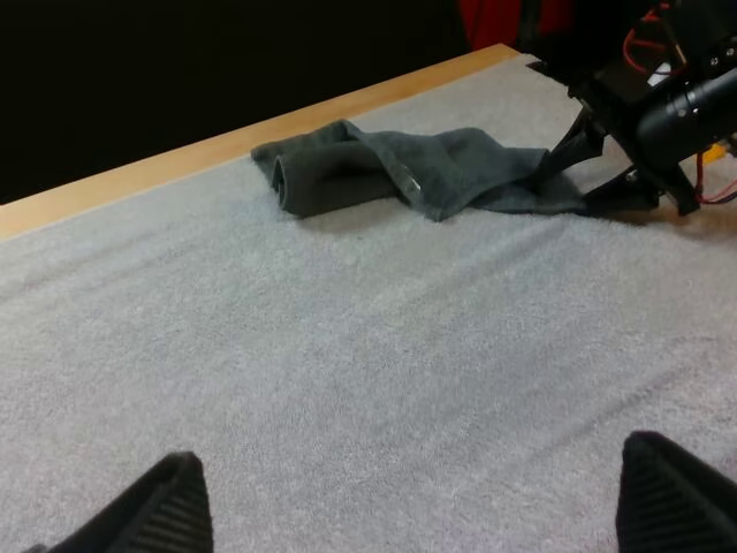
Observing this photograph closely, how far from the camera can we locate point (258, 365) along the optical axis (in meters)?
0.45

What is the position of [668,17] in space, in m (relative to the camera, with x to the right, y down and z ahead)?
(0.194, -0.185, 0.481)

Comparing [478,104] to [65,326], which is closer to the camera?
[65,326]

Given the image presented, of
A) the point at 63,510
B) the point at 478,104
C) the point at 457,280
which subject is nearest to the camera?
the point at 63,510

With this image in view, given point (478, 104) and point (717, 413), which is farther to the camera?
point (478, 104)

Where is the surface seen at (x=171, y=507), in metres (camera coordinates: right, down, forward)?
(-0.026, 0.026, 0.086)

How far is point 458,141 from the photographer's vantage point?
2.043 feet

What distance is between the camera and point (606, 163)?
0.63m

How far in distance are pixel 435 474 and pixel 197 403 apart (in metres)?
0.15

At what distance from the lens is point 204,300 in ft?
1.61

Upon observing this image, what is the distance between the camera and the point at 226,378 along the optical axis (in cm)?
44.3

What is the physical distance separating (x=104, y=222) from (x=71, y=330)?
113mm

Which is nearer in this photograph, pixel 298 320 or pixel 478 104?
pixel 298 320

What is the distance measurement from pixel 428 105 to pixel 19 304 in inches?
16.86

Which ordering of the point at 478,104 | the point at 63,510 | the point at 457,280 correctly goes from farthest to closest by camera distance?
1. the point at 478,104
2. the point at 457,280
3. the point at 63,510

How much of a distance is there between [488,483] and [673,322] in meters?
0.19

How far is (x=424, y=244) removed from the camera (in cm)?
54.3

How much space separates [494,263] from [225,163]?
0.26 metres

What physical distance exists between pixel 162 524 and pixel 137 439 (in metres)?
0.35

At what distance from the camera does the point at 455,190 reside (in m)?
0.58

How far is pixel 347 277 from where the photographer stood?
0.51 metres

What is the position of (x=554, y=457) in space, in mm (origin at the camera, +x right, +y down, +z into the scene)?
(98, 97, 404)

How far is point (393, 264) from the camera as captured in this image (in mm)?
525
